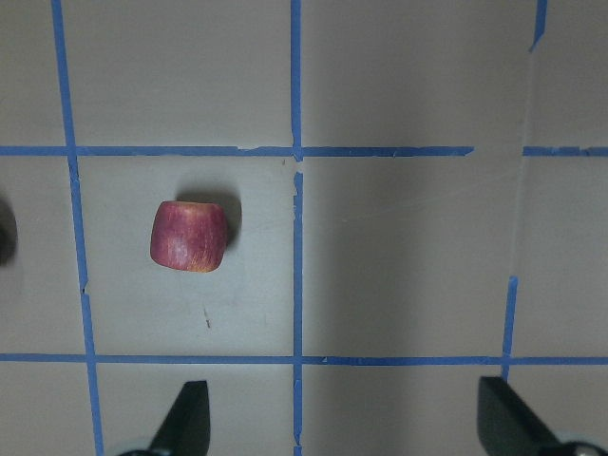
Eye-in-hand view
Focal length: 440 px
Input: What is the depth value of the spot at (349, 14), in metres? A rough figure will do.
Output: Looks like 0.43 m.
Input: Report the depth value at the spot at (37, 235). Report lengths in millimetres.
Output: About 481 mm.
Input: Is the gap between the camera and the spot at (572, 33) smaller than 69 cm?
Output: yes
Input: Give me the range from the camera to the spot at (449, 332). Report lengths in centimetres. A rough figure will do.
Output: It's 50 cm away.
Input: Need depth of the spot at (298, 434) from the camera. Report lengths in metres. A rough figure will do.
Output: Estimated at 0.53 m.
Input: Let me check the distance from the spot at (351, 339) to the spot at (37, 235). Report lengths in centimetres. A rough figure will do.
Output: Roughly 37 cm.
